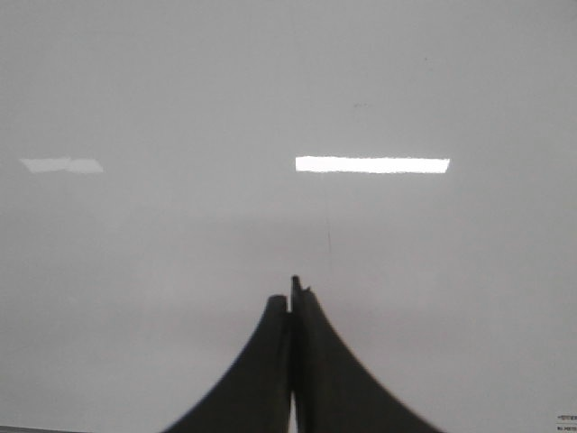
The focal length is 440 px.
The point at (190,354) lies at roughly 32.6 centimeters from the camera.
In camera coordinates, the point at (346,23) has a depth of 30.8 centimeters.
The point at (128,90) has a depth from the camera of 32.8 centimeters.
The image puts the point at (268,192) at a depth of 31.7 centimeters.
Looking through the camera, the point at (259,225) is about 31.8 centimeters away.
The image puts the point at (182,280) at a depth of 32.6 centimeters.
The point at (37,207) is at a depth of 33.7 centimeters.
